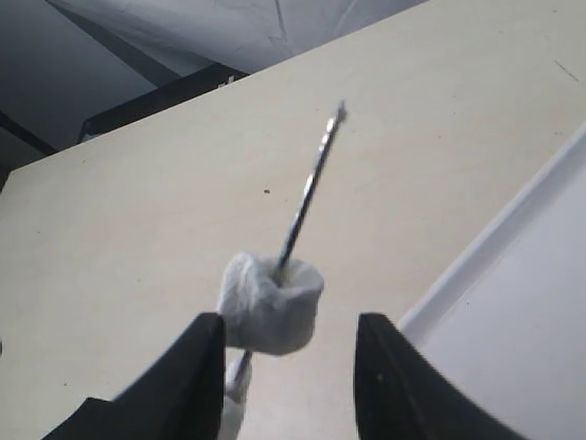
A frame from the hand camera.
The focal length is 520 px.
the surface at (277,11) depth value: 73.0 centimetres
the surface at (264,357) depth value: 42.7 centimetres
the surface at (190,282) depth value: 52.7 centimetres
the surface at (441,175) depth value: 40.4 centimetres
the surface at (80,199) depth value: 76.2 centimetres
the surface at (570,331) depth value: 30.0 centimetres
